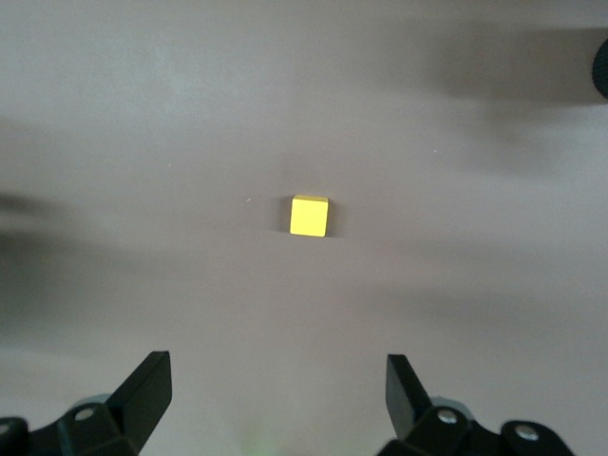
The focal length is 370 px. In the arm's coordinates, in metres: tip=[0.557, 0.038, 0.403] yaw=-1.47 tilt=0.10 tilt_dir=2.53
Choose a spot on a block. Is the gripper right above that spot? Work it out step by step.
Block: pixel (309, 217)
Going straight down, the gripper lands at: (313, 222)
Offset right in the image ≈ -0.006 m
Offset up in the image ≈ 0.008 m
Image right, in the arm's axes = (cos(yaw), sin(yaw)) = (cos(-1.47), sin(-1.47)) = (0.101, -0.995)
Image up, in the arm's axes = (-sin(yaw), cos(yaw)) = (0.995, 0.101)
Move = offset right × image right + offset up × image up = -0.006 × (0.101, -0.995) + 0.008 × (0.995, 0.101) = (0.007, 0.007) m
New position = tip + move = (0.557, 0.038) + (0.007, 0.007) = (0.564, 0.045) m
Distance to move = √(0.007² + 0.007²) = 0.010 m
Lined up (within 0.02 m)? 0.010 < 0.02, so yes
